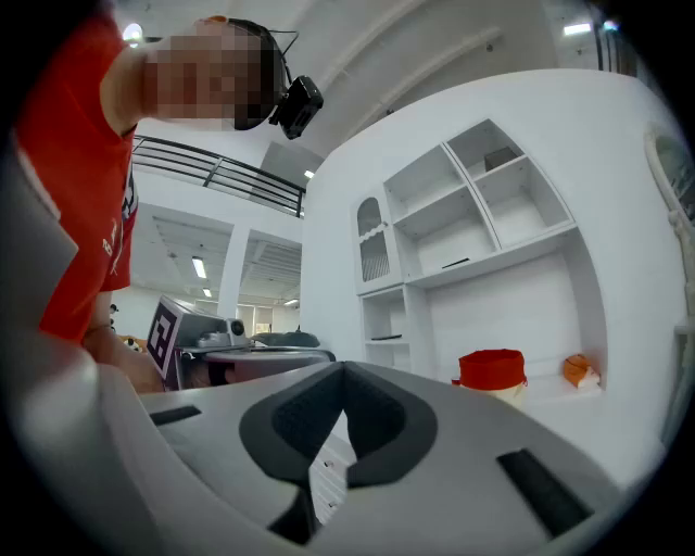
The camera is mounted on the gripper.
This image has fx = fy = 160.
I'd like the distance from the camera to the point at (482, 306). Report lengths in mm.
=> I'd say 586 millimeters.
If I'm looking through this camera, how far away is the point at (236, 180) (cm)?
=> Depth: 199 centimeters.
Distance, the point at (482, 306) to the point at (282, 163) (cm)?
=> Estimated: 437 centimeters.
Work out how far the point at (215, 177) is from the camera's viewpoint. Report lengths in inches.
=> 71 inches, roughly.
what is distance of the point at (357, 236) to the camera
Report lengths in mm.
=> About 941 millimeters from the camera.
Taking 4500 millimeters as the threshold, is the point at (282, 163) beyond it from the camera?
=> Nope
